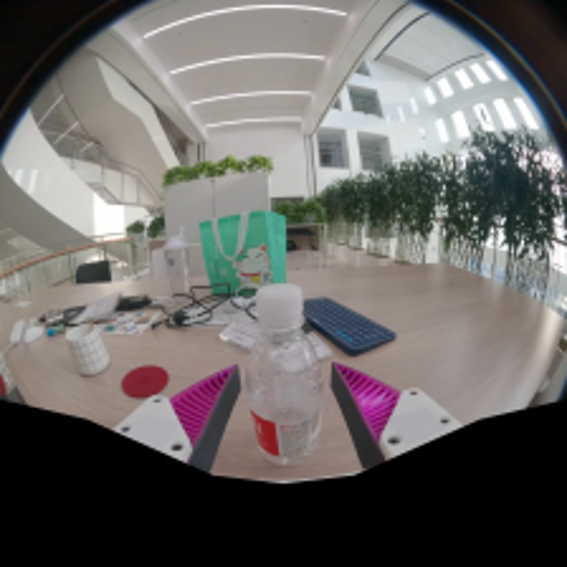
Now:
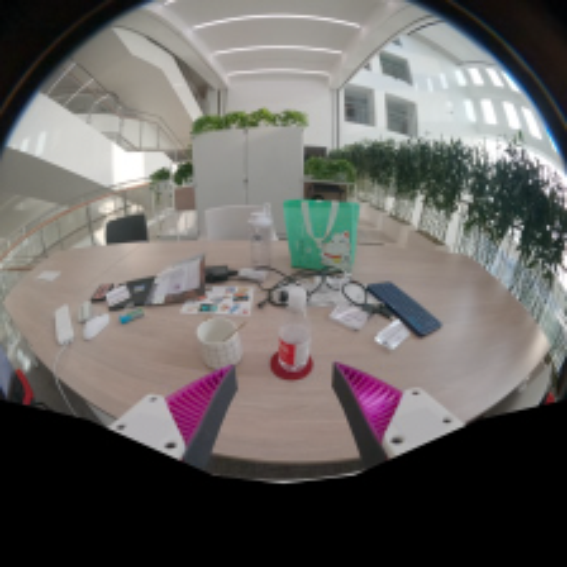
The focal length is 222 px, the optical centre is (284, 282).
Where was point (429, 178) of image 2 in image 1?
[400, 203]
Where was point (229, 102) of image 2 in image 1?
[206, 156]
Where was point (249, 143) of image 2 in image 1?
[216, 191]
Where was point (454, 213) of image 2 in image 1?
[430, 233]
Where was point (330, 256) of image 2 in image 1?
[247, 276]
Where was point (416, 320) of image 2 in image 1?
[350, 334]
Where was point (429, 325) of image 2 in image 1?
[371, 338]
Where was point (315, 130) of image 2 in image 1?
[291, 180]
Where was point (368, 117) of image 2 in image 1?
[342, 160]
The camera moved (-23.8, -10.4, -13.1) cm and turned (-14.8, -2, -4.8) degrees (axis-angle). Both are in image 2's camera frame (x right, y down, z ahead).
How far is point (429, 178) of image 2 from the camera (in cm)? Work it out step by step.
Same point in image 1: (400, 203)
Lens distortion: too large to triangulate
Depth by eye: about 227.5 cm
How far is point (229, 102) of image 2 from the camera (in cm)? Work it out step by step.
Same point in image 1: (206, 156)
Lens distortion: too large to triangulate
Depth by eye: about 490.9 cm
